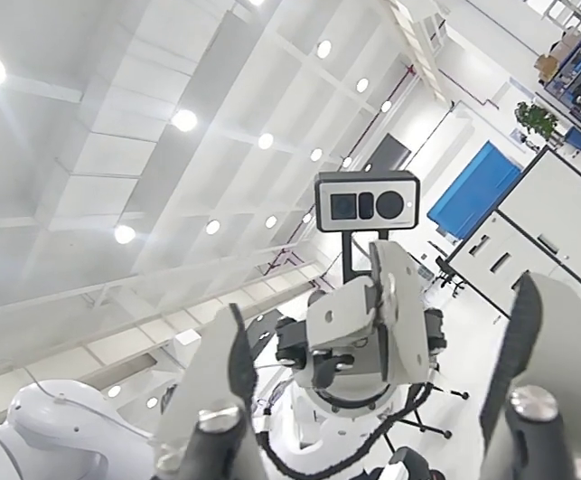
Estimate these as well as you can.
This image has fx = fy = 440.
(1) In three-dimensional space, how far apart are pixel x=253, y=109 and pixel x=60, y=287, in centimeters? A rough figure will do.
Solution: 260 centimeters.
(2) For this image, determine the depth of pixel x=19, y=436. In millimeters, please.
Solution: 505 millimeters.
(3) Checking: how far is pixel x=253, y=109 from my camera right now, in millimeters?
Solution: 4845 millimeters.
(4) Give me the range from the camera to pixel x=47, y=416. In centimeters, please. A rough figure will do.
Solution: 51 centimeters.
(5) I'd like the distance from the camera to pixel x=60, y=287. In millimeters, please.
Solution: 4359 millimeters.
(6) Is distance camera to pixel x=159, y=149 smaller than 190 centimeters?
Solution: No.
